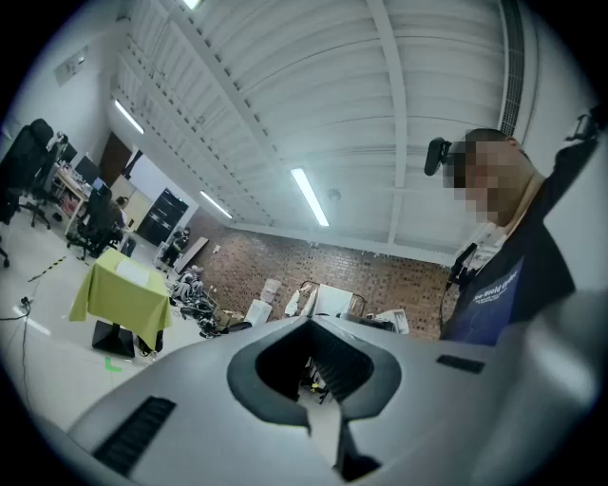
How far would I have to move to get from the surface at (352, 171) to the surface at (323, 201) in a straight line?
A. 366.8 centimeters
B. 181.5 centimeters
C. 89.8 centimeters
C.
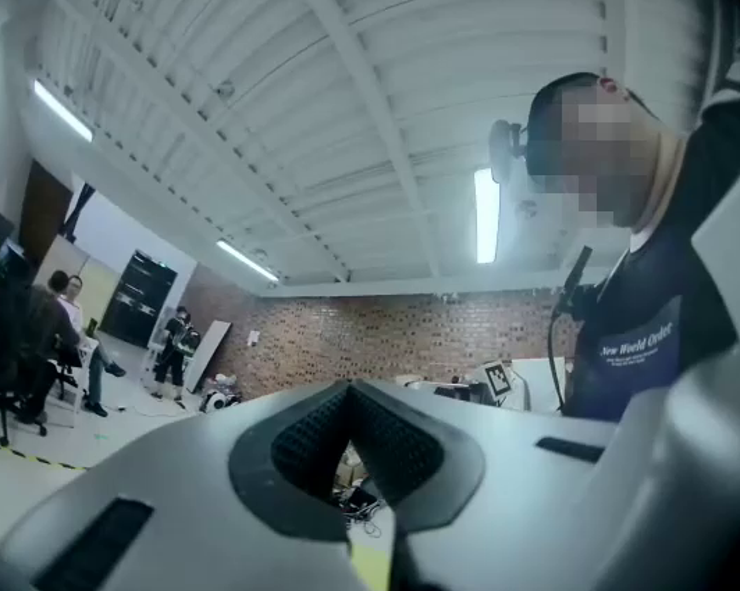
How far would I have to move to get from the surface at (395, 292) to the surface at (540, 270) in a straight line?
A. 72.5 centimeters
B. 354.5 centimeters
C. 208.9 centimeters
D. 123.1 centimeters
C.
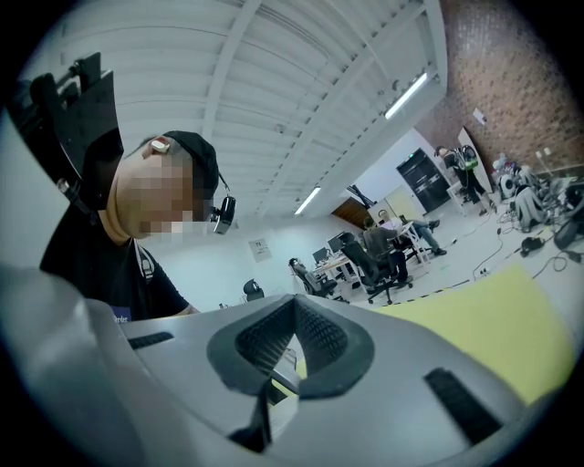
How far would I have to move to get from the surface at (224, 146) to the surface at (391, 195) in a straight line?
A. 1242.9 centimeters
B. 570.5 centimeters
B.
